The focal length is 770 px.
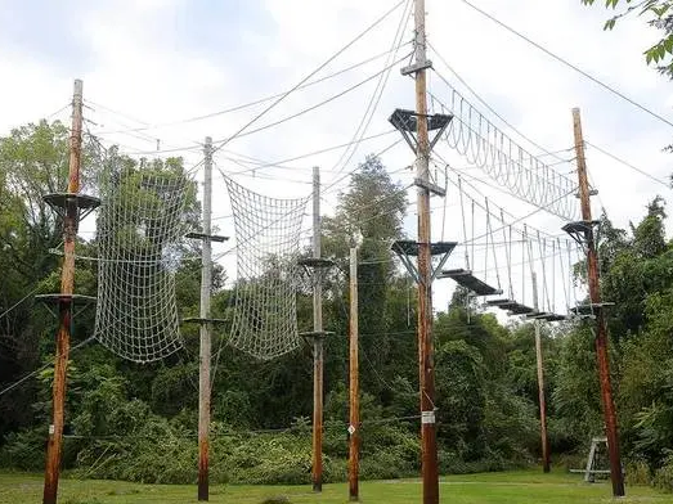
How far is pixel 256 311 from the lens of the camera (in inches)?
802

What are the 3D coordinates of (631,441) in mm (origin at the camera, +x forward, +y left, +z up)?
(25554, -9869, -6359)

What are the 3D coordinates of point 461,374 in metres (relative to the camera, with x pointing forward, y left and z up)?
(34.97, -5.68, -5.59)

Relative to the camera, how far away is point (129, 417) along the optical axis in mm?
29675

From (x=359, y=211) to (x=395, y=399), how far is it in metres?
9.63

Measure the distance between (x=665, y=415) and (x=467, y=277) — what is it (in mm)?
11658

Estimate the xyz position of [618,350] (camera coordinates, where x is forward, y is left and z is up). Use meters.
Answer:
(28.73, -10.61, -3.71)

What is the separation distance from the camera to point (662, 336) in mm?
23222

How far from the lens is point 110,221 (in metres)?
16.5

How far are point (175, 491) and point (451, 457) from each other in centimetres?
1486

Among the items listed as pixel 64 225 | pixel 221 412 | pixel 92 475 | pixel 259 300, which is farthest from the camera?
pixel 221 412

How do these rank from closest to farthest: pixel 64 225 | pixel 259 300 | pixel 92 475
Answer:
pixel 64 225 < pixel 259 300 < pixel 92 475

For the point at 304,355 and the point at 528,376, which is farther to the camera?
the point at 528,376

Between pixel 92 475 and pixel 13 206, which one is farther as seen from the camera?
pixel 13 206

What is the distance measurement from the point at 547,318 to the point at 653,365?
4.19m

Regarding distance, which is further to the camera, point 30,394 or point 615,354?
point 30,394

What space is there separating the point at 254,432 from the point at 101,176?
48.0ft

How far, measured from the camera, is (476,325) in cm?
4134

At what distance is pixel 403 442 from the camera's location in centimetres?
3151

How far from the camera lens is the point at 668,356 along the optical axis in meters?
23.0

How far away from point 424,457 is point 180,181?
1109 cm

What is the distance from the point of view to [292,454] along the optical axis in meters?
27.2

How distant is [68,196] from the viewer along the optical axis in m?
14.3
